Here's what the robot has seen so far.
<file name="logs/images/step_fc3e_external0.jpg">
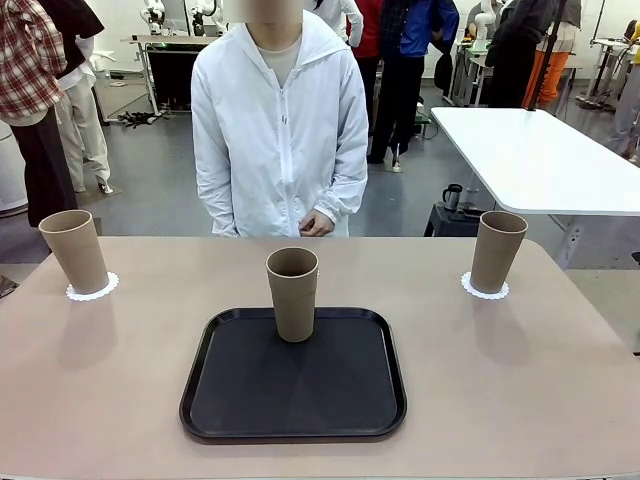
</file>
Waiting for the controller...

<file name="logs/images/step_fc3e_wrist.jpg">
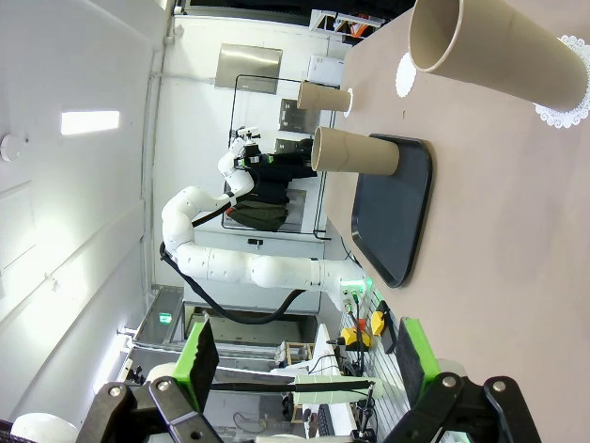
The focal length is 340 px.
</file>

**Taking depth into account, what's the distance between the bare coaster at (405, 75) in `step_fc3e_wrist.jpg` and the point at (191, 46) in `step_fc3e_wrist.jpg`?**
4.09 m

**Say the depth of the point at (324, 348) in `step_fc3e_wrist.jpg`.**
1.32 m

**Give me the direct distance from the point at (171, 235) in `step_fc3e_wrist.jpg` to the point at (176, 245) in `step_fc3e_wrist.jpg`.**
0.04 m

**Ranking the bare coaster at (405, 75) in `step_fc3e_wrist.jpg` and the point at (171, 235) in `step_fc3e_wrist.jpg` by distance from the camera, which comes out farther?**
The point at (171, 235) in `step_fc3e_wrist.jpg`

